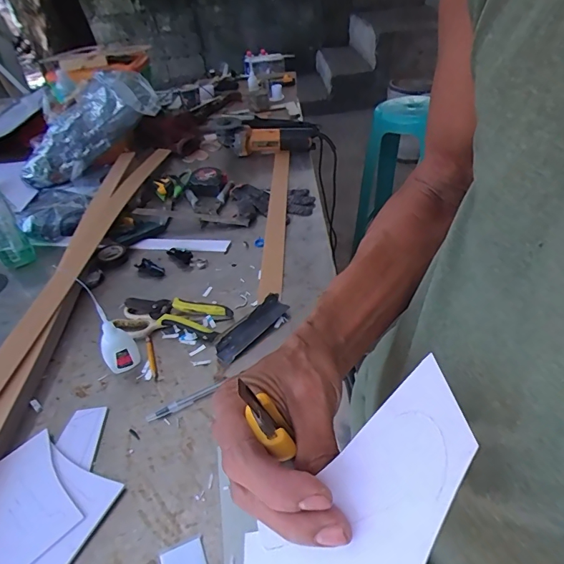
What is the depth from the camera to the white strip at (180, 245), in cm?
83.0
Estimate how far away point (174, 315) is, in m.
0.648
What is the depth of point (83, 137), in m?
1.006
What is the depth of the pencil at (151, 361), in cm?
60.4
